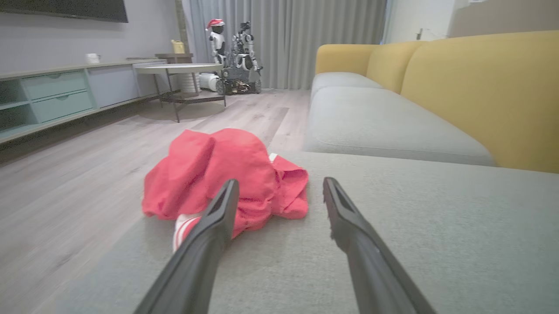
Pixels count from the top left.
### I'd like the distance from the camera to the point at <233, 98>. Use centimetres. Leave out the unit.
291

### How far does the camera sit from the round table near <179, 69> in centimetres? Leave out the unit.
177

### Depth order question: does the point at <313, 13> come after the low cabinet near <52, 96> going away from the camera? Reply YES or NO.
YES

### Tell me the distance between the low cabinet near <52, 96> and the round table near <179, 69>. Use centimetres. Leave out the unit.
89

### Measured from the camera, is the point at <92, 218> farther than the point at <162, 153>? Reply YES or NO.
NO

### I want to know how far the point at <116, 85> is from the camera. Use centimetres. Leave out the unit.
186

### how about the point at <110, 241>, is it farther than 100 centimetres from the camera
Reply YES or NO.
NO

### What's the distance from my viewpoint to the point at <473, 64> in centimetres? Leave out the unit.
78

